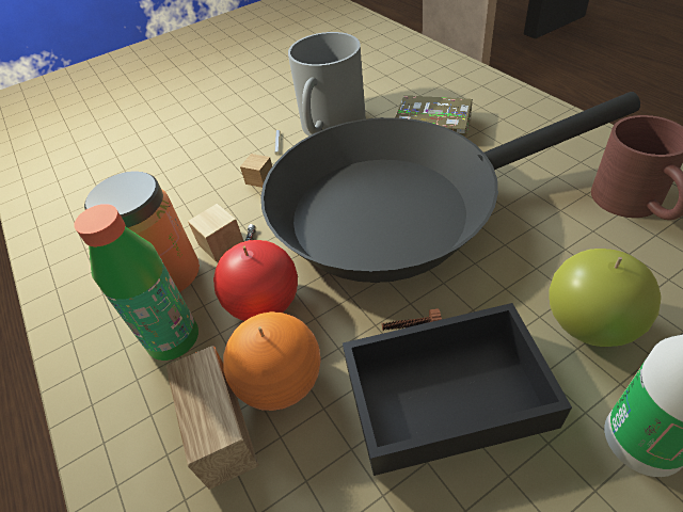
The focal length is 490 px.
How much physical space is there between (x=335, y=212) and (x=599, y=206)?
275 millimetres

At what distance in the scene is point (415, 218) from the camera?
521mm

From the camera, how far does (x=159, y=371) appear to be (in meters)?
0.431

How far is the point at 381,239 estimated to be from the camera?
1.658ft

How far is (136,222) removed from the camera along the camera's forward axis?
1.357 feet

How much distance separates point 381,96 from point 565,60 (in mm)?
1984

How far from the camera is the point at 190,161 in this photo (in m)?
0.642

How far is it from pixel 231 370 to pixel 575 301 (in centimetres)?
26.2

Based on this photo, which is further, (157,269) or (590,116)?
(590,116)

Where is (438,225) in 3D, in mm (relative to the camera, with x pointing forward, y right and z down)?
(511, 100, -32)

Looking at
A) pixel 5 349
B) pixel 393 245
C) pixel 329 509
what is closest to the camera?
pixel 329 509

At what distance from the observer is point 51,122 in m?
0.752

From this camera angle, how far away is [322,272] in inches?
19.24

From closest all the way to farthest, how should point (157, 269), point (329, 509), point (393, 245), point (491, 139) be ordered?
point (329, 509), point (157, 269), point (393, 245), point (491, 139)

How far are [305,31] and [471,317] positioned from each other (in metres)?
0.682

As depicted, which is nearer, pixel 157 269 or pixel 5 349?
pixel 157 269

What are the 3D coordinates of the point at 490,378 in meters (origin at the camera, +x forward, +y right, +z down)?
(0.391, 0.118, 0.097)

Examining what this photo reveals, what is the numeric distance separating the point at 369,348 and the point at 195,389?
13.6cm

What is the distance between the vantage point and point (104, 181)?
0.439m

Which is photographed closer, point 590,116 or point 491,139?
point 590,116

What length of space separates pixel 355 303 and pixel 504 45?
240.1 cm

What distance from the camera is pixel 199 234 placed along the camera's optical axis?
19.68 inches

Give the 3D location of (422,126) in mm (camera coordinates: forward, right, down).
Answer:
(569, 93, -150)
